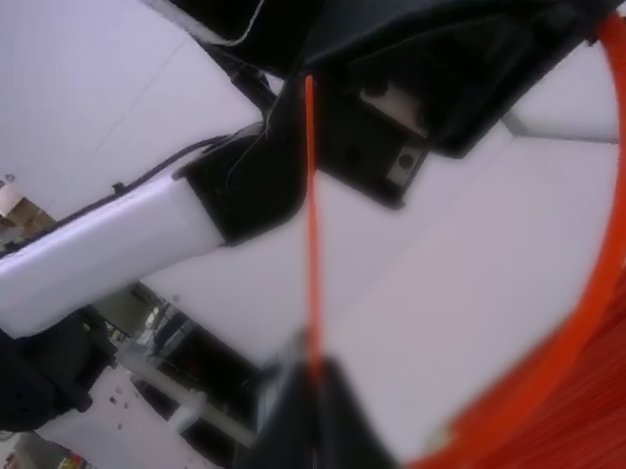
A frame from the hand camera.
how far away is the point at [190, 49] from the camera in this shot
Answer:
~27.1 in
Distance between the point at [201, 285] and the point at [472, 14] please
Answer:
~32.1 in
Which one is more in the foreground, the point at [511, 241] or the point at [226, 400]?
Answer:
the point at [511, 241]
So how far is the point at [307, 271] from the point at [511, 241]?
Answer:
~16.1 in
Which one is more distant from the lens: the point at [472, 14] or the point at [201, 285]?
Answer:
the point at [201, 285]
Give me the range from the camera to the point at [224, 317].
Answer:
~33.7 in
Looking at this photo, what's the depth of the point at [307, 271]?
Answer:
~33.2 in
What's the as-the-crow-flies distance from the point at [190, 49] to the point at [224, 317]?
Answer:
~21.5 in
